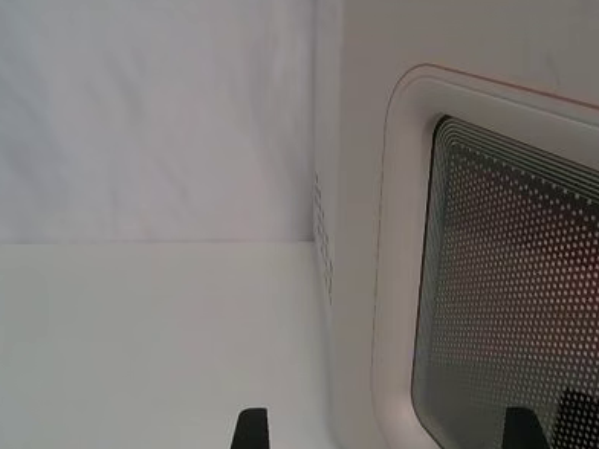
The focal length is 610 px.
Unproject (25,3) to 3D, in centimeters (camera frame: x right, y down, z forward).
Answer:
(-22.0, -17.8, 50.5)

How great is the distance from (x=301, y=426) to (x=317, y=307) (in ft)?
0.448

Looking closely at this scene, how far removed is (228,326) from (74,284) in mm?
144

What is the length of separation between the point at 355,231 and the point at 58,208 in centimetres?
40.4

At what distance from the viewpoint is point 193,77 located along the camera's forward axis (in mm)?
533

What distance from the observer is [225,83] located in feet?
1.756

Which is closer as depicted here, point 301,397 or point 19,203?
point 301,397

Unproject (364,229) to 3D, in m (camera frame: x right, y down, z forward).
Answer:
(0.028, 0.002, 0.258)

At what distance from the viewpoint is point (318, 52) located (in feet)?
1.612

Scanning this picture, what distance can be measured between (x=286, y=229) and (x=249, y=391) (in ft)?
0.756

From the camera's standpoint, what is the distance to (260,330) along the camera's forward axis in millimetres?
452

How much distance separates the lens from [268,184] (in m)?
0.576

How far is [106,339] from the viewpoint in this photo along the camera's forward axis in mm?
441

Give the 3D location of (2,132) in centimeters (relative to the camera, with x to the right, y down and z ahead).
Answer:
(-25.9, -8.1, 55.1)

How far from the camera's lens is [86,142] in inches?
21.94

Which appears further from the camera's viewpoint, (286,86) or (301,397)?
(286,86)

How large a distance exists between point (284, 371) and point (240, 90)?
0.256 metres

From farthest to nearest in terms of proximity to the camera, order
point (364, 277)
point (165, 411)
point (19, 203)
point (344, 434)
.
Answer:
1. point (19, 203)
2. point (165, 411)
3. point (344, 434)
4. point (364, 277)

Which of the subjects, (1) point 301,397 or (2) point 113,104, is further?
(2) point 113,104

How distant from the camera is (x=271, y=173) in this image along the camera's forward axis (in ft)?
1.876

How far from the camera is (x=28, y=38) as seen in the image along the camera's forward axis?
1.696 feet

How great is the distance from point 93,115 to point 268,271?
20.5 centimetres

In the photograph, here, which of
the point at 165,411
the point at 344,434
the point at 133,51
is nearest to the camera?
the point at 344,434
